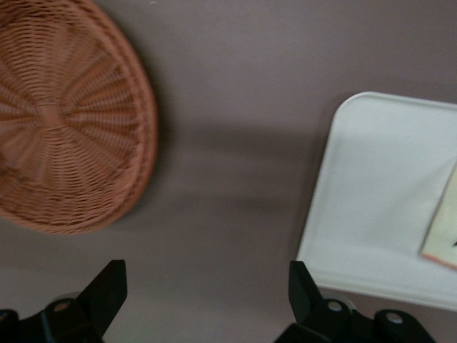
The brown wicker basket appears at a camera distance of 34.7 cm.
